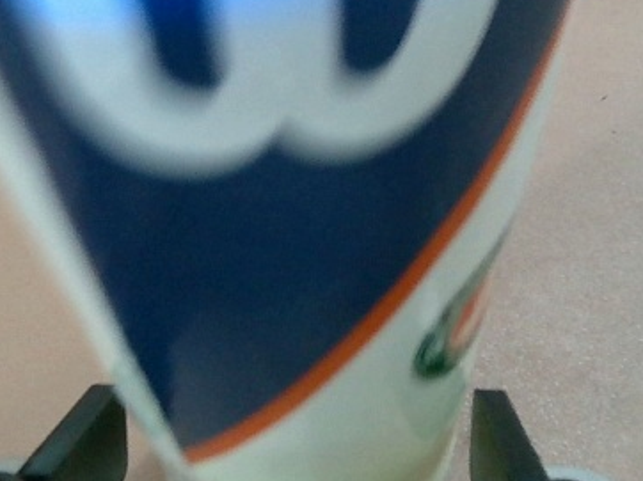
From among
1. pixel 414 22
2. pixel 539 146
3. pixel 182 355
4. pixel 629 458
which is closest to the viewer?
pixel 414 22

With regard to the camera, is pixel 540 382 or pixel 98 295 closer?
pixel 98 295

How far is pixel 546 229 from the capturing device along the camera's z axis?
0.809 feet

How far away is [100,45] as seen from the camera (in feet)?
0.264

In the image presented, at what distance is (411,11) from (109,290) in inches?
2.23

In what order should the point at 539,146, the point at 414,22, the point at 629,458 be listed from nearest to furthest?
1. the point at 414,22
2. the point at 629,458
3. the point at 539,146

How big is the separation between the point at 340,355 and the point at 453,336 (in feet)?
0.077

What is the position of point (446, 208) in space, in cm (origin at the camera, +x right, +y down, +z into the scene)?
(1.7, -0.5, 9.5)

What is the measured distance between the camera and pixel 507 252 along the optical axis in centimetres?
24.2

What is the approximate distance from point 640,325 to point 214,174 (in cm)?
18.4

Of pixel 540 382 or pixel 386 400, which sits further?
pixel 540 382

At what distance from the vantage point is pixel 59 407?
0.713 ft

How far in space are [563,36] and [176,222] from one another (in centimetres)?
27.4

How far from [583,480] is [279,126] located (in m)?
0.152

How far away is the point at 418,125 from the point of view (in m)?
0.085

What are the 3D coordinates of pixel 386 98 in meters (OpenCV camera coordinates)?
(0.008, -0.017, 0.083)

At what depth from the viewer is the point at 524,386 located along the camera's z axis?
0.213 metres

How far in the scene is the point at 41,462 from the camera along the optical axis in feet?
0.416

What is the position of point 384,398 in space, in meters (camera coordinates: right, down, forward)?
(0.010, 0.025, 0.112)

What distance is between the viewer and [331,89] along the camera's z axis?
81 mm

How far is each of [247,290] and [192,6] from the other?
37mm

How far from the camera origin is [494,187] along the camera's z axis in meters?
0.207
